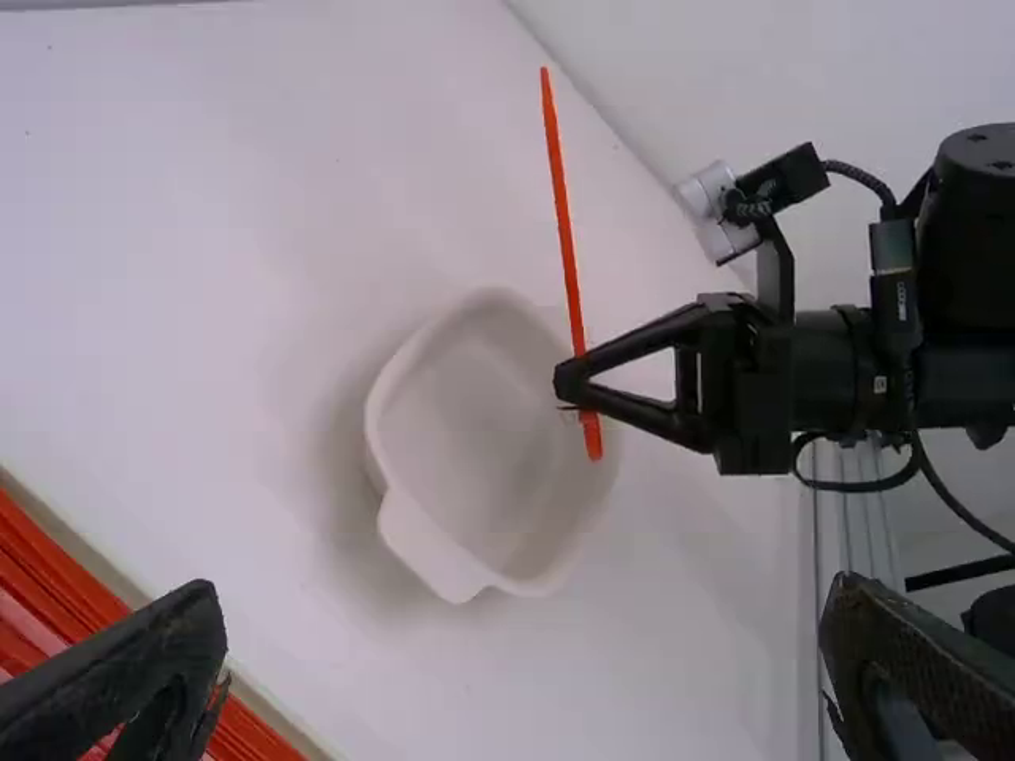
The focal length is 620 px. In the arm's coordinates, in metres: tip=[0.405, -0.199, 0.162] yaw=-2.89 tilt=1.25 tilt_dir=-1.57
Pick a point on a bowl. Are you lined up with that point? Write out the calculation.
Bowl: at (462, 478)
Spot straight below the gripper: below the picture
Error right in the picture ≈ 0.099 m
Error up in the picture ≈ 0.159 m
Picture right, in the arm's axes = (cos(yaw), sin(yaw)) = (cos(-2.89), sin(-2.89)) = (-0.969, -0.249)
Picture up, in the arm's axes = (-sin(yaw), cos(yaw)) = (0.249, -0.969)
Move = error right × picture right + error up × picture up = 0.099 × (-0.969, -0.249) + 0.159 × (0.249, -0.969) = (-0.056, -0.179) m
New position = tip + move = (0.405, -0.199) + (-0.056, -0.179) = (0.349, -0.378) m
Distance to move = √((-0.056)² + (-0.179)²) = 0.188 m
Lined up (within 0.02 m)? 0.188 ≥ 0.02, so no
